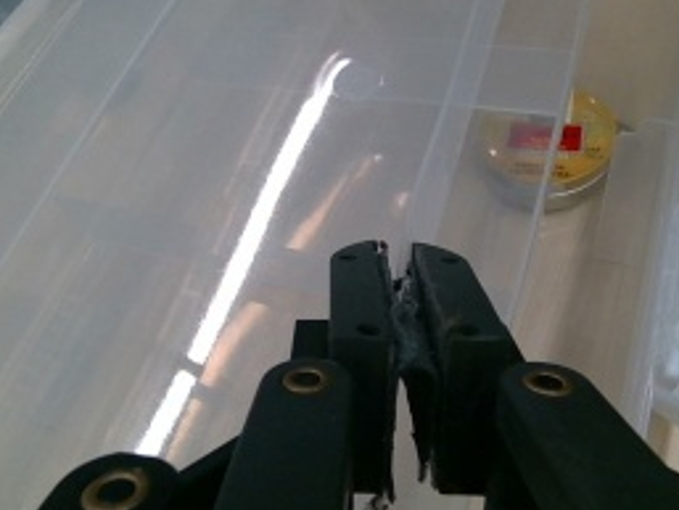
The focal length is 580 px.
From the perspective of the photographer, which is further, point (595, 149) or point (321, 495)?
point (595, 149)

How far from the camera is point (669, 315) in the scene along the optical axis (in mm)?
180

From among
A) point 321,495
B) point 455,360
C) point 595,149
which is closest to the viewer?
point 321,495

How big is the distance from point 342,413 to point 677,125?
207 mm

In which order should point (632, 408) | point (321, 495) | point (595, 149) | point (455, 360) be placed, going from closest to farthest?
1. point (321, 495)
2. point (455, 360)
3. point (632, 408)
4. point (595, 149)

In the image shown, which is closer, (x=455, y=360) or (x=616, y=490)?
(x=616, y=490)

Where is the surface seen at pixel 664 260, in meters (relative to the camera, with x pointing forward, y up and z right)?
(0.182, -0.002, 0.105)

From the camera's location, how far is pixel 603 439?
0.203 feet

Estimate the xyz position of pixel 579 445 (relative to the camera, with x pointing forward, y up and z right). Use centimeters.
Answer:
(6.1, -2.1, 2.6)

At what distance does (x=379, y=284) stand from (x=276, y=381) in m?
0.03

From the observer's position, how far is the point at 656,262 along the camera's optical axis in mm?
185

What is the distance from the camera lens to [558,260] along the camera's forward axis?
0.29 metres

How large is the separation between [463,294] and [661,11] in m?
0.24

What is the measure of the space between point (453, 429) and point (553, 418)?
0.058 feet

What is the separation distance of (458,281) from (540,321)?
0.20 meters

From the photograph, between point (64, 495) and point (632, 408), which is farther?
point (632, 408)

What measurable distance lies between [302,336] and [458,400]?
1.06 inches

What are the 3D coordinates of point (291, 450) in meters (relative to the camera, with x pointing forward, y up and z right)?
(0.060, -0.021, -0.005)

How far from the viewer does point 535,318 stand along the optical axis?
0.28m

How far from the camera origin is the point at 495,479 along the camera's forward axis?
77 mm

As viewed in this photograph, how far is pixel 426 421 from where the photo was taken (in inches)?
3.38

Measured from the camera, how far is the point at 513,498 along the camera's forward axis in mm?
72

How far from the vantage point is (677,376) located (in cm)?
17.5
